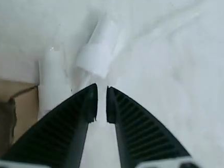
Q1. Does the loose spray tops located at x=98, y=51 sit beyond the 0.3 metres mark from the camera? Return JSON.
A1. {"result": false}

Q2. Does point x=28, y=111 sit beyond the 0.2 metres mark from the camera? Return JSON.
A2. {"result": false}

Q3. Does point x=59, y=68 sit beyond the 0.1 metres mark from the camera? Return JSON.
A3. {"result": true}

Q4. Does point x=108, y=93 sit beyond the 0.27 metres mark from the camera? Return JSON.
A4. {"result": false}

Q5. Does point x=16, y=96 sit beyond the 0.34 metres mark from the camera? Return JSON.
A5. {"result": false}

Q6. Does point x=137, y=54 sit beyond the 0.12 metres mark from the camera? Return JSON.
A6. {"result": true}

